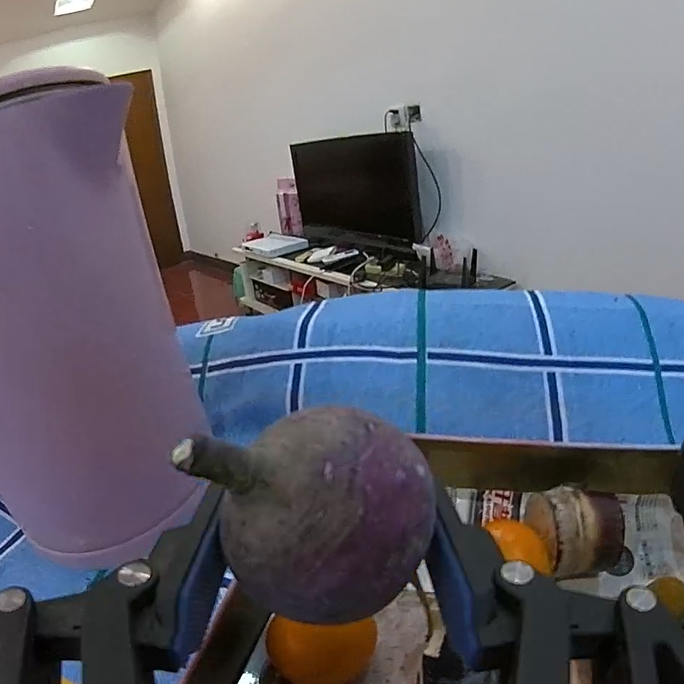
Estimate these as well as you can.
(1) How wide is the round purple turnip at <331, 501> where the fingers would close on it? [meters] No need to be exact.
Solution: 0.05 meters
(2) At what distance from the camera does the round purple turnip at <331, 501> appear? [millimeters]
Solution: 84 millimeters
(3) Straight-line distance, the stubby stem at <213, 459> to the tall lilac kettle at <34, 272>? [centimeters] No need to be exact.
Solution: 12 centimeters
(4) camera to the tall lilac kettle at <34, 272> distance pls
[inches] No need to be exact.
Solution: 5 inches
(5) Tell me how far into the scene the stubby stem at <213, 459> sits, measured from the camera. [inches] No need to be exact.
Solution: 3 inches
